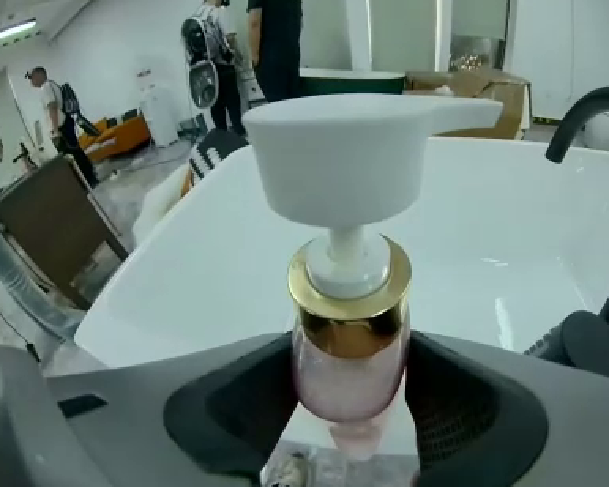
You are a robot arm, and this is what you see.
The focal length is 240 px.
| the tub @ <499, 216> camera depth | 546 millimeters |
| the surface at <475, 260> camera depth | 653 millimeters |
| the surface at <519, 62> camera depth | 1500 millimeters |
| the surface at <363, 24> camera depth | 1912 millimeters |
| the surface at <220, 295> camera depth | 559 millimeters |
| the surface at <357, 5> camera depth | 1786 millimeters |
